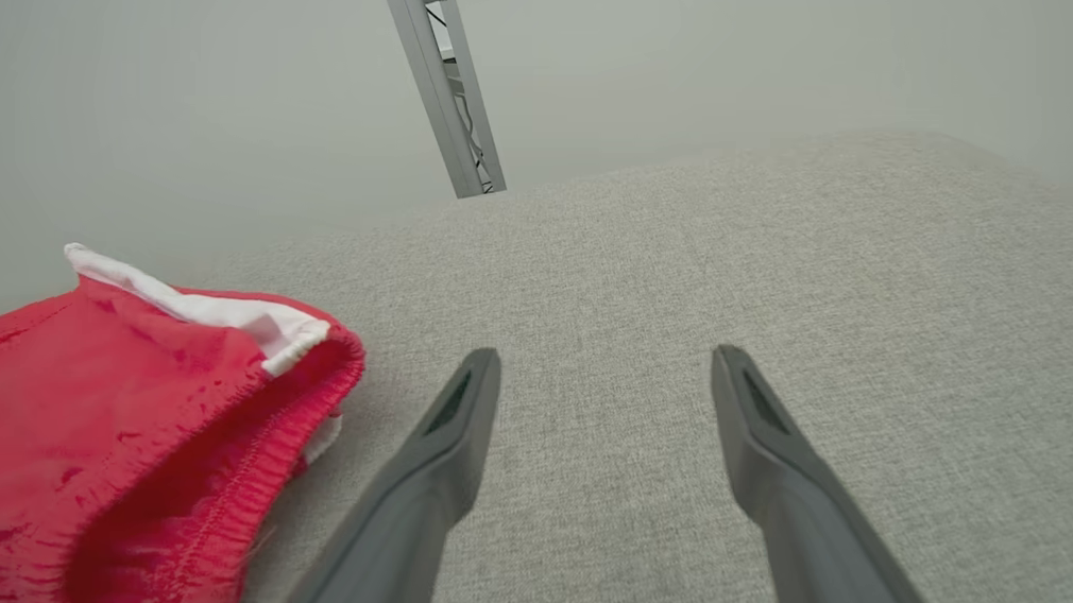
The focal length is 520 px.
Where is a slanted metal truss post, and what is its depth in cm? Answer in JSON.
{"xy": [429, 51], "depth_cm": 59.1}
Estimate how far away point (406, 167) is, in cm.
65.9
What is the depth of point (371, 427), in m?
0.199
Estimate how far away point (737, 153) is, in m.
0.398
